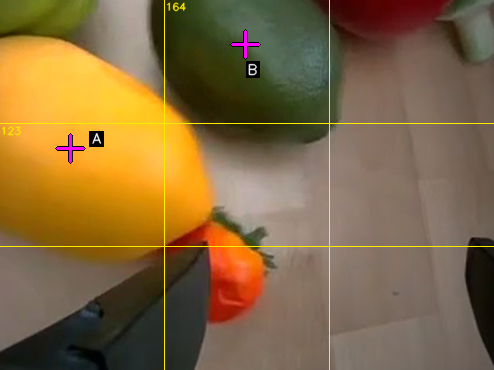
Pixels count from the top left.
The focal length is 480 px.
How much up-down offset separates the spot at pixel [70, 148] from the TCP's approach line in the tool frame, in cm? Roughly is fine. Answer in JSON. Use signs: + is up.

{"up_cm": 2}

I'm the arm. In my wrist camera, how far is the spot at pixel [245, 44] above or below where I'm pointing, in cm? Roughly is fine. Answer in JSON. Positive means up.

{"up_cm": 4}

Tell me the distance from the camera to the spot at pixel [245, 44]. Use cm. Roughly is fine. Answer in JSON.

{"estimate_cm": 14}

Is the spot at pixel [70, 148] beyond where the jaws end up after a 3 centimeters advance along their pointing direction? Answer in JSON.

{"estimate": false}

